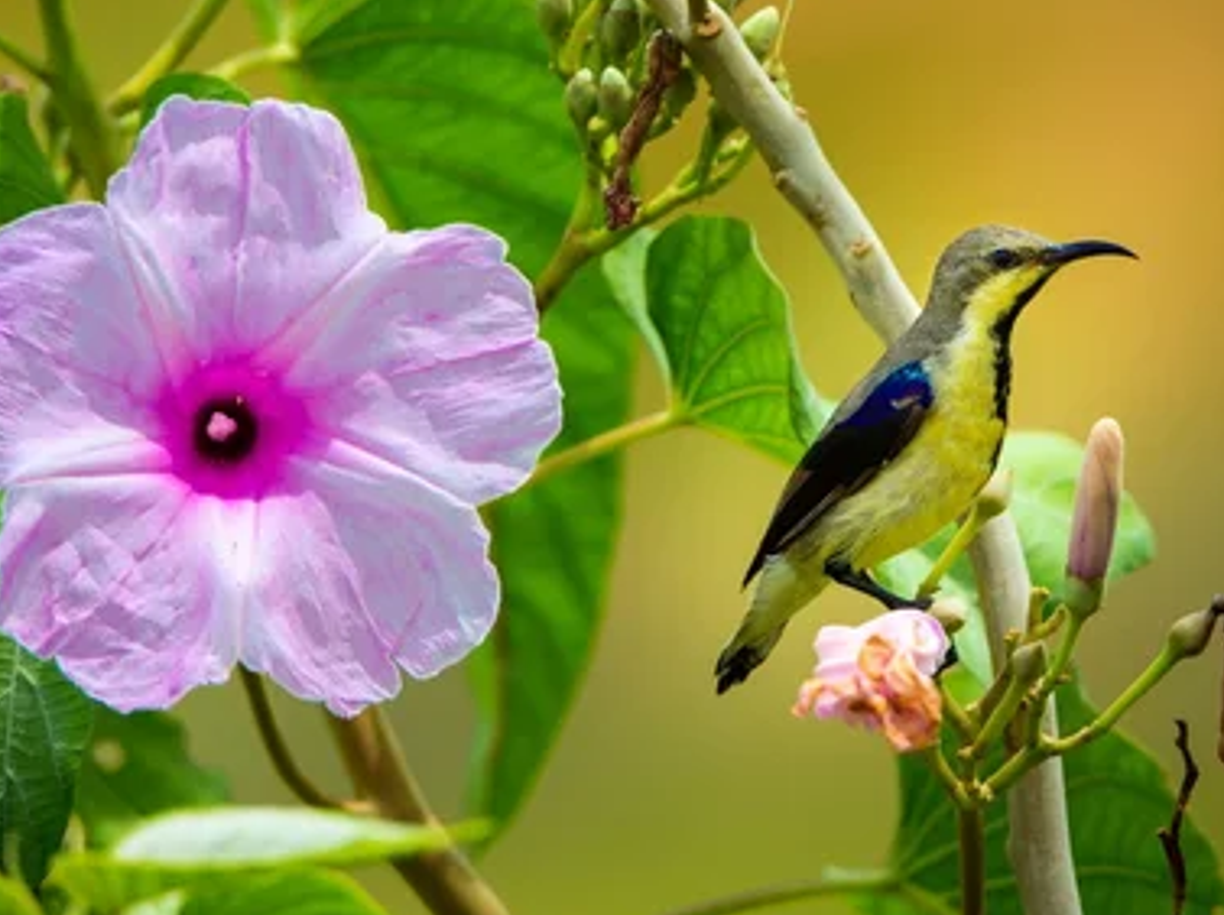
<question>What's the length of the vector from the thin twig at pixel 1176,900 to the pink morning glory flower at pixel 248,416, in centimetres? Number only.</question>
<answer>15.4</answer>
